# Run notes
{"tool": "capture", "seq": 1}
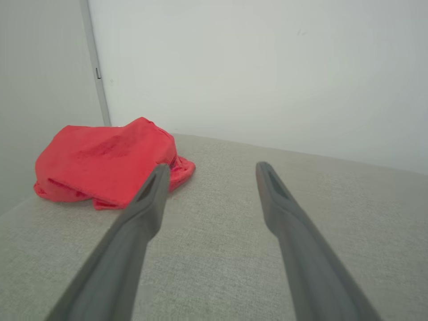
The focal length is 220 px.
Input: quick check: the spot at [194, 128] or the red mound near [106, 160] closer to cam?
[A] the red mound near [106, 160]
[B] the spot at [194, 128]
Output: A
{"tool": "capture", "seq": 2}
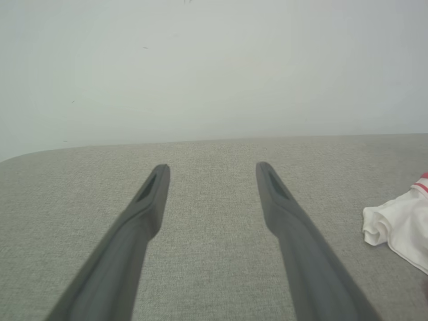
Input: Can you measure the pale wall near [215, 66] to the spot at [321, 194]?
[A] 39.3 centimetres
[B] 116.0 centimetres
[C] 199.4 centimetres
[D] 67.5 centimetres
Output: A
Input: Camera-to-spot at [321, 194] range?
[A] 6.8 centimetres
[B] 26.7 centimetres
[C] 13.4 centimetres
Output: B
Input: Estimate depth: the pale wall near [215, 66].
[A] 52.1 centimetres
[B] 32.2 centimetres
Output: A
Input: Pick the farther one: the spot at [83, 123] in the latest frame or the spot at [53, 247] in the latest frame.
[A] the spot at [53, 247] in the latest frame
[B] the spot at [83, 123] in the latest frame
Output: B
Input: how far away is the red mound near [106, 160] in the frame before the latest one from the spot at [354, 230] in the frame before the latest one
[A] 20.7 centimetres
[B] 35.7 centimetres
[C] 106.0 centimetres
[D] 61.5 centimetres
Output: B
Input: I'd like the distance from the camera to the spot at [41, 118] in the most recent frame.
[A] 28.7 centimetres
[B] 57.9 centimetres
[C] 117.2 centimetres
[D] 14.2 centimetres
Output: B
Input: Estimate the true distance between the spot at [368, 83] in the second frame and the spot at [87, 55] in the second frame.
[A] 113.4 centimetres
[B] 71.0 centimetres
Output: B
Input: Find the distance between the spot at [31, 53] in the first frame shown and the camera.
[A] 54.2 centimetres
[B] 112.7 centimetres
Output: A
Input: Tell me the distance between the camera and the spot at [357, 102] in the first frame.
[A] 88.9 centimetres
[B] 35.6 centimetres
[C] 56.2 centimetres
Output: C
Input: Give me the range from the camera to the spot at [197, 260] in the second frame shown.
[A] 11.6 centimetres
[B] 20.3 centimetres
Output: B
